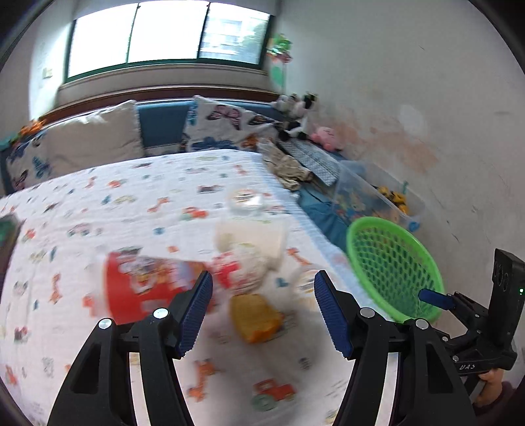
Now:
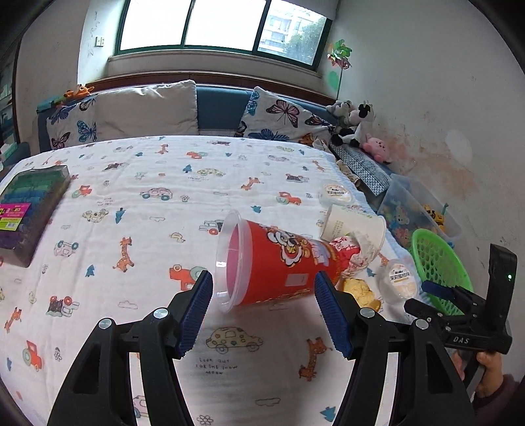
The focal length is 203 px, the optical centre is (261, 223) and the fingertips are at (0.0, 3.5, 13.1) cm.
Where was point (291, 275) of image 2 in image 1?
[145, 302]
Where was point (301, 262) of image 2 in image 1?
[154, 289]
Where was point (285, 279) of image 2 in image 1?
[140, 306]
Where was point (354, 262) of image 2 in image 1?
[234, 280]
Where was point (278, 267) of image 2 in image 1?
[129, 296]
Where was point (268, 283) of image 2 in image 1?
[123, 311]
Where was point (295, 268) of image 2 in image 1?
[148, 295]
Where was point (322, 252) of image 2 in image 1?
[184, 275]
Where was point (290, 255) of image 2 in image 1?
[142, 283]
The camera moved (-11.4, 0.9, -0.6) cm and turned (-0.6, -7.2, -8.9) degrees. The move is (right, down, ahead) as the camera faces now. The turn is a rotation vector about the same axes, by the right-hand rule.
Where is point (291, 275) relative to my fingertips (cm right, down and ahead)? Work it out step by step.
Same point in image 1: (145, 302)
Lens distortion: too large to triangulate
Estimated depth ~ 16.1 cm
Right of the camera ~ 2.5 cm
Down from the camera ~ 4.3 cm
From the fingertips = (right, down, depth) - fingertips = (2.5, 4.3, 16.1) - (0.0, 3.5, 13.1) = (2.5, 0.8, 3.0) cm
Between the fingers? no
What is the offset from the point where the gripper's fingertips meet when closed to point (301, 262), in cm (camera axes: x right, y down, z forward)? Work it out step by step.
Same point in image 1: (154, 289)
Lens distortion: too large to triangulate
Estimated depth ~ 16.7 cm
Right of the camera ~ 3.4 cm
Down from the camera ~ 3.4 cm
From the fingertips = (right, down, depth) - fingertips = (3.4, 3.4, 16.7) - (0.0, 3.5, 13.1) = (3.4, -0.1, 3.6) cm
Between the fingers? no
